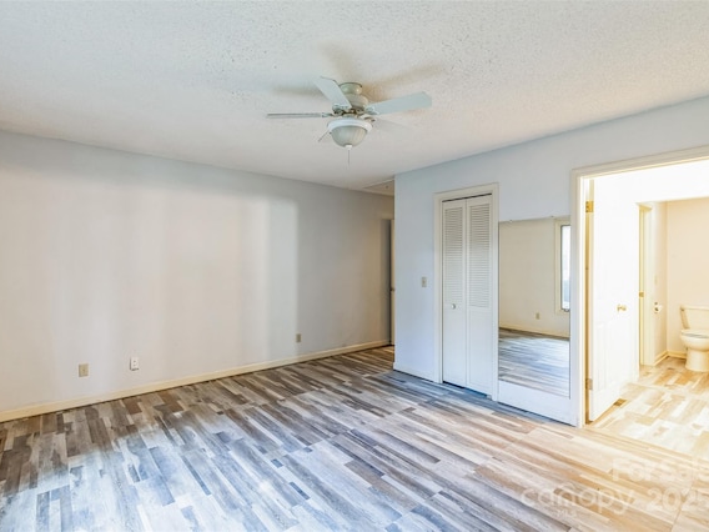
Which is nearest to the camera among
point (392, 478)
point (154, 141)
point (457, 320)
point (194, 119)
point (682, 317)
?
point (392, 478)

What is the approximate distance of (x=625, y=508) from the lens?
6.74 feet

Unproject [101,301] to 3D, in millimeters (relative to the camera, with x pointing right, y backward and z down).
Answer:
(-2480, -3486, 348)

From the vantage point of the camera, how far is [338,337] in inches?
215

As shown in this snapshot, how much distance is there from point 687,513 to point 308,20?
10.5 ft

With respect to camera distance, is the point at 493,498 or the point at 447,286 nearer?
the point at 493,498

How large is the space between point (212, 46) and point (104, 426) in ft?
9.93

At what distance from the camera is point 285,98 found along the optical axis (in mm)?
2461

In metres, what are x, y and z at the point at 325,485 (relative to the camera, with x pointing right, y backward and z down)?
(-0.18, -2.23, 1.34)

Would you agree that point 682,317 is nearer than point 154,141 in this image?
No

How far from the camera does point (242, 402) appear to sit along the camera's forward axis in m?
3.53

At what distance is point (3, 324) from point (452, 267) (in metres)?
4.27

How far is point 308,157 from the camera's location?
3914mm

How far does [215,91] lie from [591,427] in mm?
3848

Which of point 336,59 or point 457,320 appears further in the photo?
point 457,320

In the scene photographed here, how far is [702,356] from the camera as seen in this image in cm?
447

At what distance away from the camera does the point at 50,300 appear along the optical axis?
3224mm

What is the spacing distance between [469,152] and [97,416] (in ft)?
14.1

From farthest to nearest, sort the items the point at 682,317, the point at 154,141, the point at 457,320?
the point at 682,317 > the point at 457,320 > the point at 154,141

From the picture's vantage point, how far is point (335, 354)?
538cm

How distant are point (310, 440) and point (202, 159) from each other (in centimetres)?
306

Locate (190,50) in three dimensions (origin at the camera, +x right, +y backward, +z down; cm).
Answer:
(-87, -190, -114)

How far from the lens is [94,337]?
3438 millimetres
